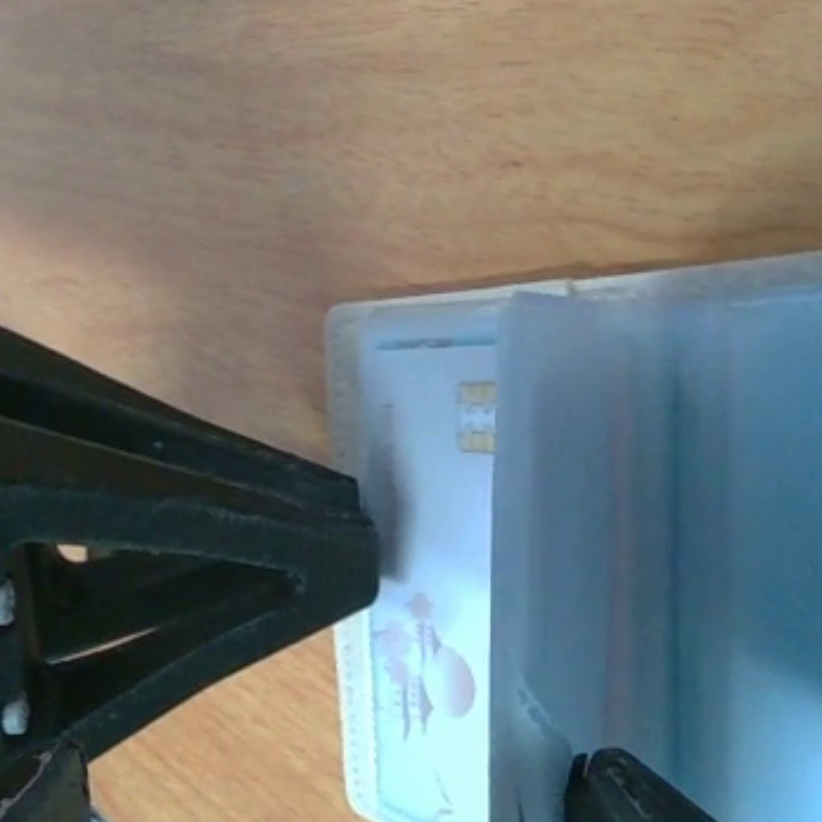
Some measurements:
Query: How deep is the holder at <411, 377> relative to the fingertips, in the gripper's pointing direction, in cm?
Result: roughly 8.7 cm
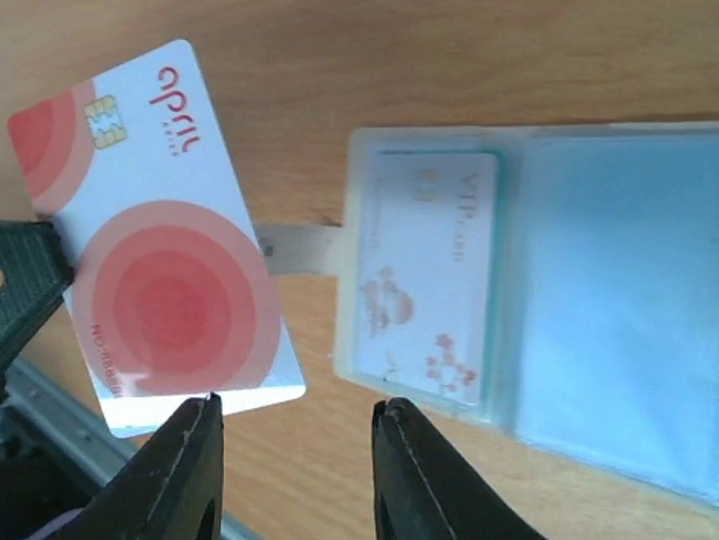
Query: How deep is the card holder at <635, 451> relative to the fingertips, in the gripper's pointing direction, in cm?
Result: roughly 5.2 cm
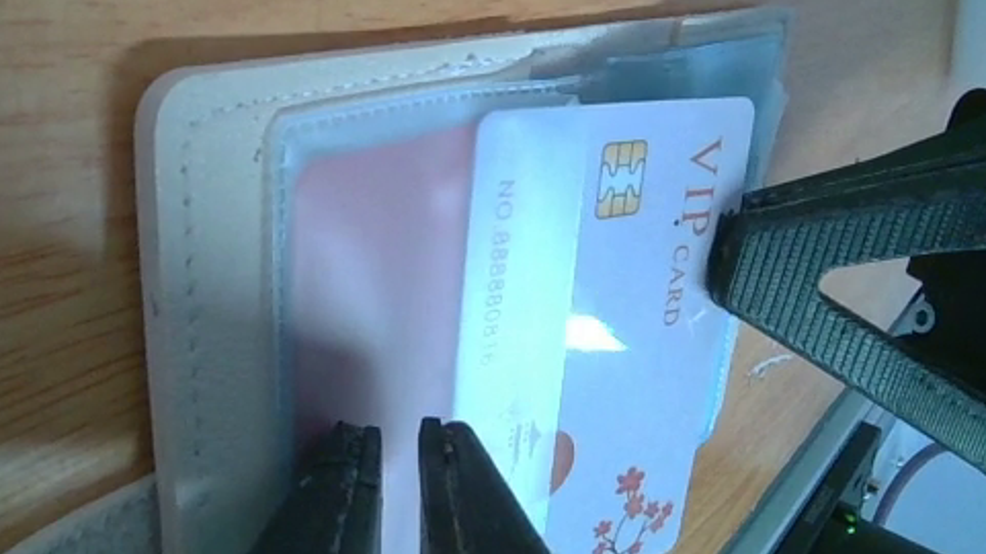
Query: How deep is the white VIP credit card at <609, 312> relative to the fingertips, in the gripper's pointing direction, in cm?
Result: roughly 3.0 cm
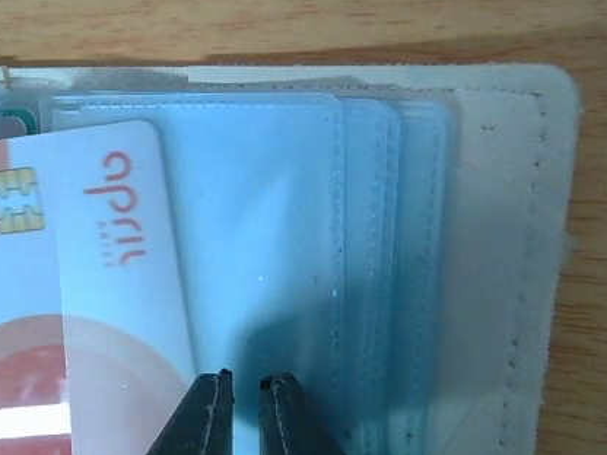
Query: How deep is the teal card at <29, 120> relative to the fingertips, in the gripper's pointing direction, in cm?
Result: roughly 3.6 cm
